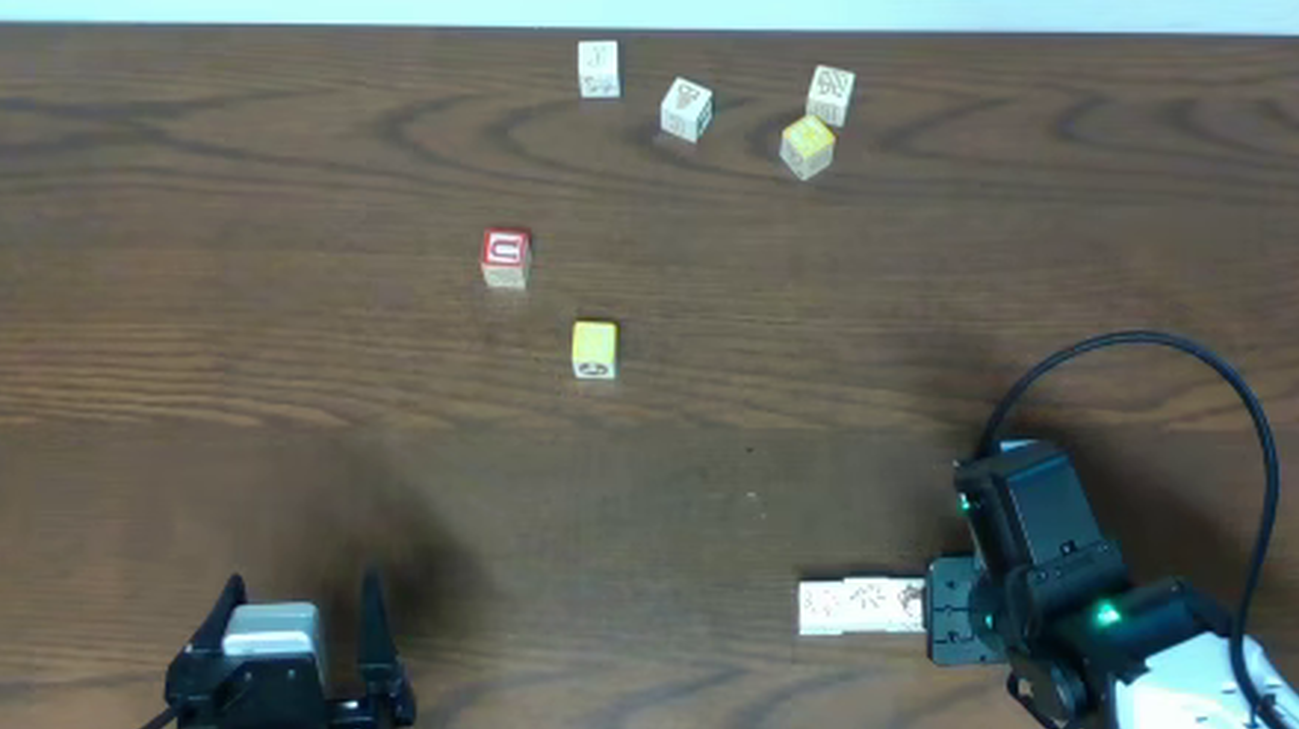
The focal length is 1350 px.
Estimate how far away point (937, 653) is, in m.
0.791
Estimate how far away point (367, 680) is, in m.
0.713
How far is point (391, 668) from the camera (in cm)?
70.5
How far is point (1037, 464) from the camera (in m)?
0.664
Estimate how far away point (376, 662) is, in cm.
70.6
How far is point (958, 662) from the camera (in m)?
0.792
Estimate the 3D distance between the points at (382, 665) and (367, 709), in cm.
2.4
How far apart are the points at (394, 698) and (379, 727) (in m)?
0.024
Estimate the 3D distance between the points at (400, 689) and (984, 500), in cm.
32.4
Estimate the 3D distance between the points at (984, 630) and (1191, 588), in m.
0.159
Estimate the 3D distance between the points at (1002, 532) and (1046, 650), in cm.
7.4
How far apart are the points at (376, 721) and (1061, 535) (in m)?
0.359
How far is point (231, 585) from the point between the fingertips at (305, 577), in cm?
4.0
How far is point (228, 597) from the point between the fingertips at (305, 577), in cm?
4.4
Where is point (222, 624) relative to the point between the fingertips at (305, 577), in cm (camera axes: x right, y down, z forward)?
-3.3, 2.3, -3.8
